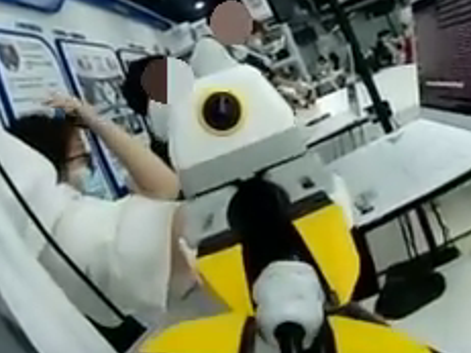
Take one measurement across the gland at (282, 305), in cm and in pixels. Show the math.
Real size ~ 1.9 cm
Edges: (255, 305), (323, 305)
Apparent size = 323 - 255 = 68 px
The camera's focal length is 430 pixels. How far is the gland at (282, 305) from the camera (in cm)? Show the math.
Depth = focal length * real size / apparent size = 430 * 1.9 / 68 = 12.0 cm
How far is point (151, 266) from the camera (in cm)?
31.2
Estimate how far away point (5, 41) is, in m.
1.979
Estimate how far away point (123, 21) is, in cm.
381.1
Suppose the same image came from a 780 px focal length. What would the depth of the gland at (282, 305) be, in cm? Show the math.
Depth = focal length * real size / apparent size = 780 * 1.9 / 68 = 21.8 cm
